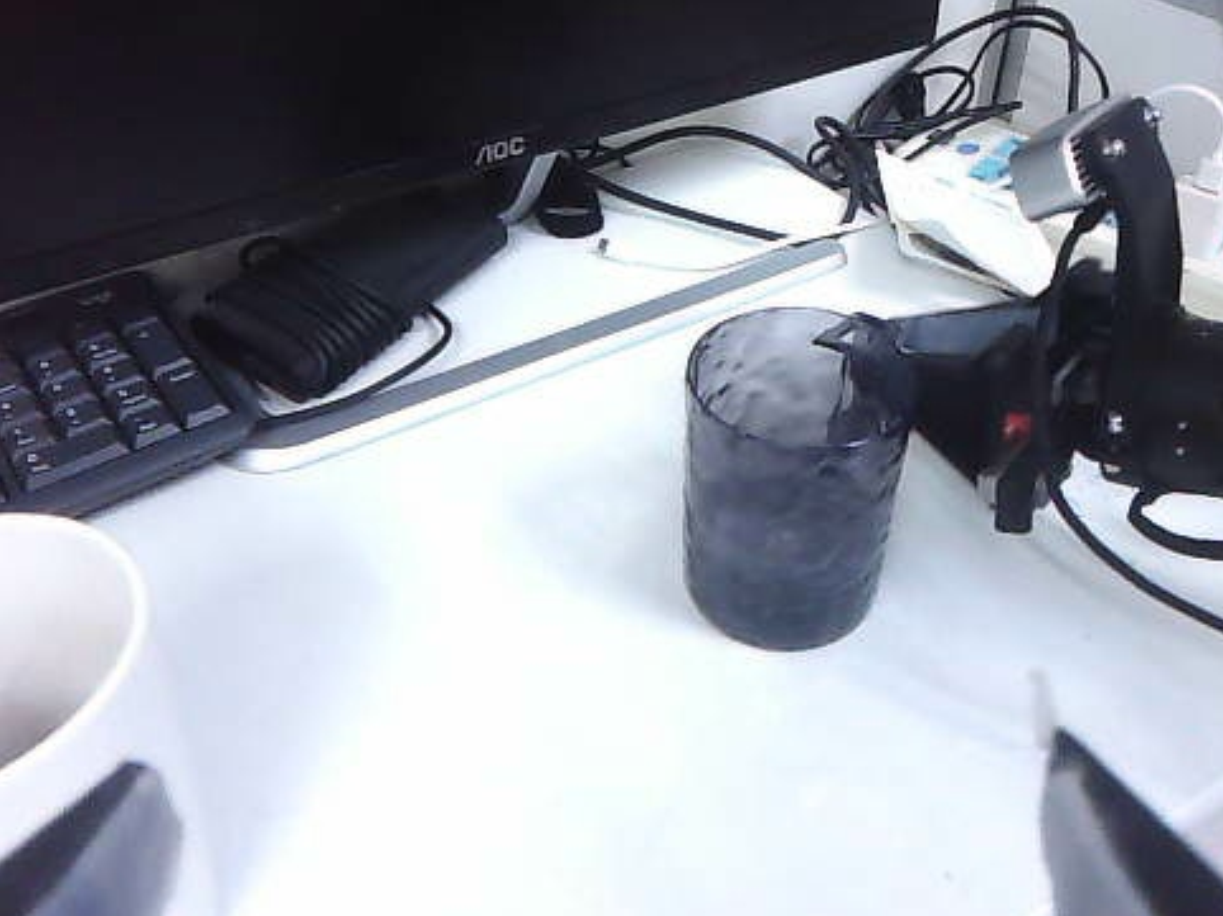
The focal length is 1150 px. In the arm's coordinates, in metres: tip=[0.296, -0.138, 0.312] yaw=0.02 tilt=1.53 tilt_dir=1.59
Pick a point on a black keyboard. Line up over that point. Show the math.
Black keyboard: at (29, 402)
Spot straight below the gripper: below the picture
Offset right in the picture ≈ -0.258 m
Offset up in the picture ≈ 0.309 m
Picture right, in the arm's axes = (cos(yaw), sin(yaw)) = (cos(0.02), sin(0.02)) = (1.000, 0.020)
Picture up, in the arm's axes = (-sin(yaw), cos(yaw)) = (-0.020, 1.000)
Move = offset right · picture right + offset up · picture up = -0.258 · (1.000, 0.020) + 0.309 · (-0.020, 1.000) = (-0.264, 0.304) m
Target = tip + move = (0.296, -0.138) + (-0.264, 0.304) = (0.032, 0.166) m
Distance to move = √((-0.264)² + 0.304²) = 0.403 m
Lined up before the move (within 0.02 m)? 0.403 ≥ 0.02, so no
